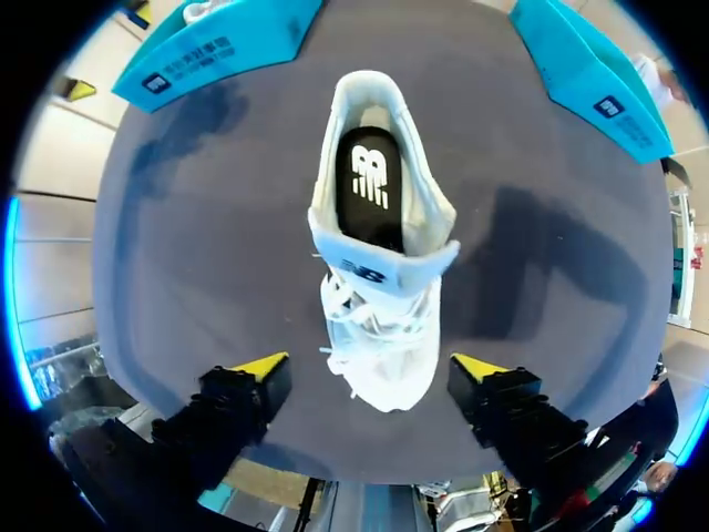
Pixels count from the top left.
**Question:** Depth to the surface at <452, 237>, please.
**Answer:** Roughly 23.5 cm from the viewpoint.

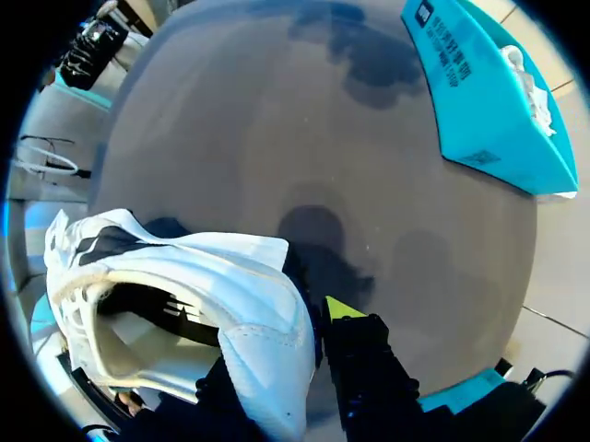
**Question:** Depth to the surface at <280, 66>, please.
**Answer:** Roughly 18.9 cm from the viewpoint.

